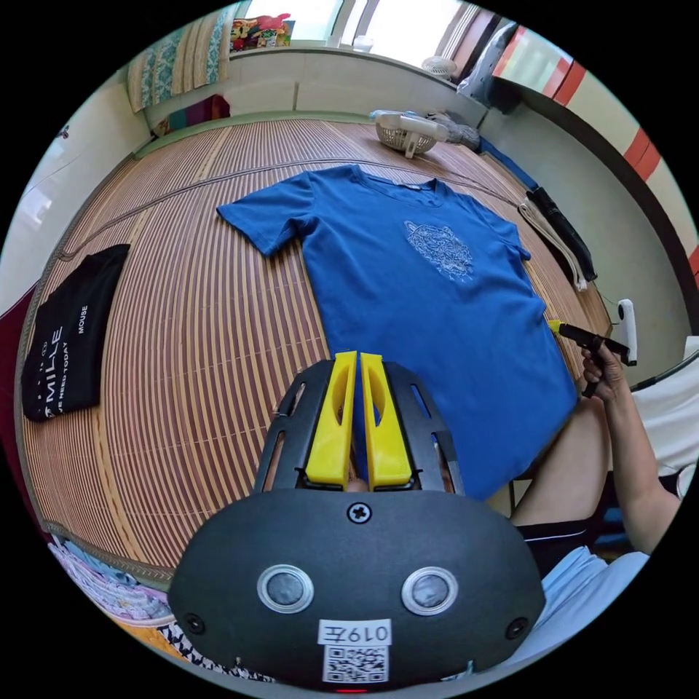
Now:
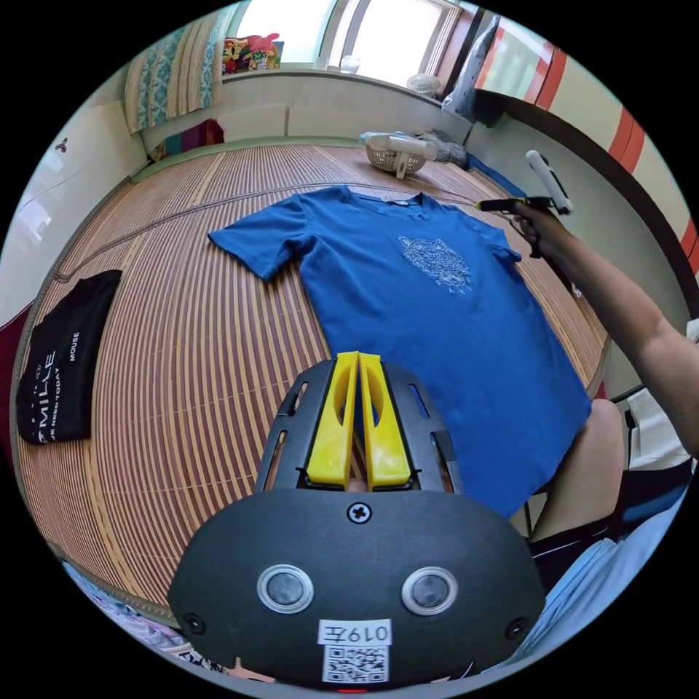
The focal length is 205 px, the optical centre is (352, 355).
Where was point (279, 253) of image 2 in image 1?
[282, 231]
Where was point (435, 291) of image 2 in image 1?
[435, 278]
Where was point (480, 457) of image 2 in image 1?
[462, 442]
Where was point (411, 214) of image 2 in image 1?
[422, 199]
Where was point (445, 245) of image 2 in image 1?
[452, 233]
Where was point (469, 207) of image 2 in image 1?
[477, 191]
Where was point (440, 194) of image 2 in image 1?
[448, 175]
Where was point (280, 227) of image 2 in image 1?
[287, 204]
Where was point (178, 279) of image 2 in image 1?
[184, 254]
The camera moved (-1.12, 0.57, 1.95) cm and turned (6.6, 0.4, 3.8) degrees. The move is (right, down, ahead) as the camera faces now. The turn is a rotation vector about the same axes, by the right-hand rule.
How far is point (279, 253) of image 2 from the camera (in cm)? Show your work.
In image 1: (282, 231)
Lens distortion: too large to triangulate
Depth ≈ 36.8 cm
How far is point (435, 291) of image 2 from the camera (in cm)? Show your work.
In image 1: (435, 278)
Lens distortion: too large to triangulate
Depth ≈ 43.2 cm
